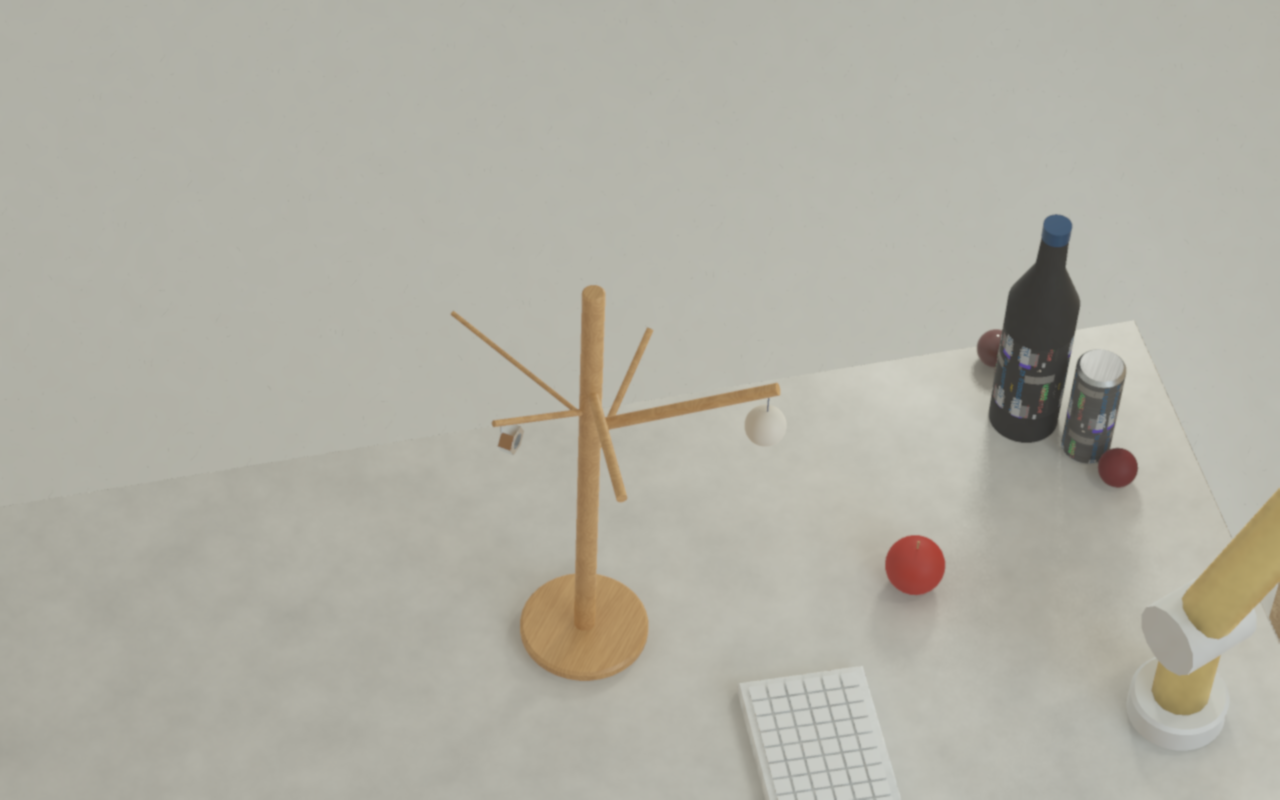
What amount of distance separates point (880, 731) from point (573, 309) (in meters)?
1.365

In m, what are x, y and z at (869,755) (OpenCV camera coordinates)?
(0.227, 0.352, 3.305)

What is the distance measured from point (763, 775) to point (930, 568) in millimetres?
294

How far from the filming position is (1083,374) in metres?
3.484

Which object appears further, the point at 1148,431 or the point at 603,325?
the point at 1148,431

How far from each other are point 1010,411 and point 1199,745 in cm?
43.6

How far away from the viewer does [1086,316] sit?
4.591 metres

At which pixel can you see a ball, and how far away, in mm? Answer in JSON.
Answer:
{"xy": [1117, 467], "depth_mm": 3527}

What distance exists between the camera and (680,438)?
11.761 ft

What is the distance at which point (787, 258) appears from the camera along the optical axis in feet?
15.241

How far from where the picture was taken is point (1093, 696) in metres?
3.380

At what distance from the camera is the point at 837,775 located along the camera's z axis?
10.787 ft

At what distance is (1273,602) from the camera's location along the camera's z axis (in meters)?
4.239

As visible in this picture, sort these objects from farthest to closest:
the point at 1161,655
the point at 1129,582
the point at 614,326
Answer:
the point at 614,326, the point at 1129,582, the point at 1161,655

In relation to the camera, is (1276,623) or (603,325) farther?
(1276,623)

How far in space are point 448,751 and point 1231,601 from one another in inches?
30.81

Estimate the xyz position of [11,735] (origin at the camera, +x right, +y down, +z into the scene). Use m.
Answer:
(-0.623, 0.333, 3.310)

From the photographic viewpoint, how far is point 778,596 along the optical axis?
11.321 feet
